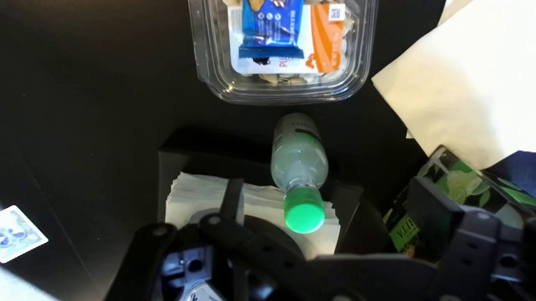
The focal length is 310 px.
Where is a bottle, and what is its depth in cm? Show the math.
Pixel: (298, 166)
Opposite edges: (271, 173), (327, 173)
Size in pixels = 327 - 271 = 56 px
Physical size ~ 4.3 cm
Distance from the camera = focal length * physical size / size in pixels = 310 * 4.3 / 56 = 23.8 cm
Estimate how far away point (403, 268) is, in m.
0.092
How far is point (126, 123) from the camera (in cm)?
34.9
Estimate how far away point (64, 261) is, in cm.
43.9
